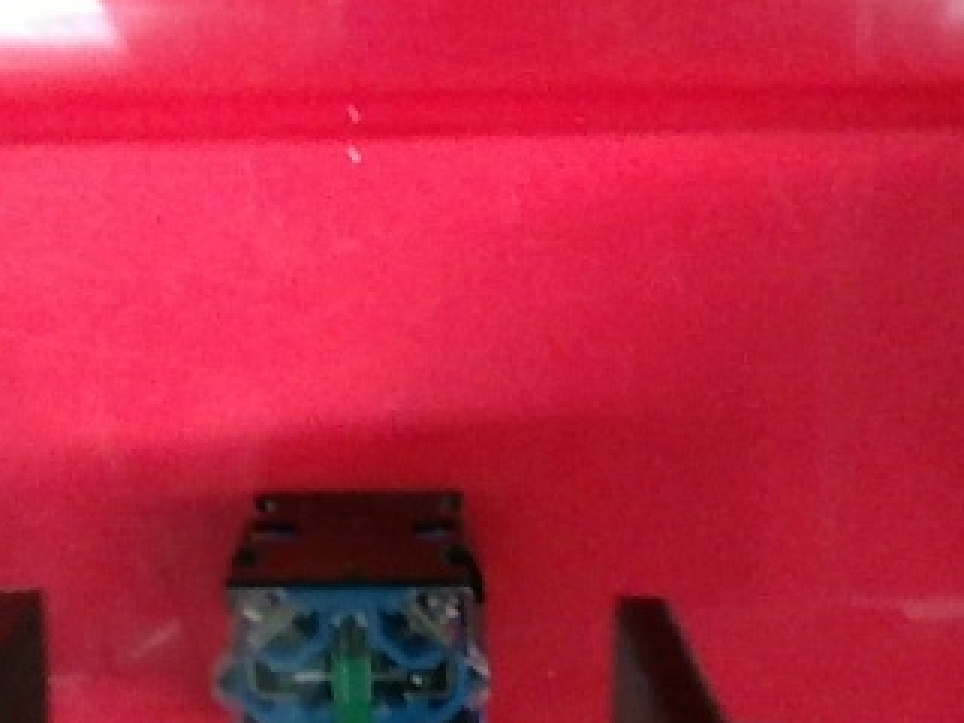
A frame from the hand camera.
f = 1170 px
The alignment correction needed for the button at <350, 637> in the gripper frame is 0.4 centimetres to the right and 1.1 centimetres up.
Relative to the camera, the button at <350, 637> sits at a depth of 15.4 centimetres.
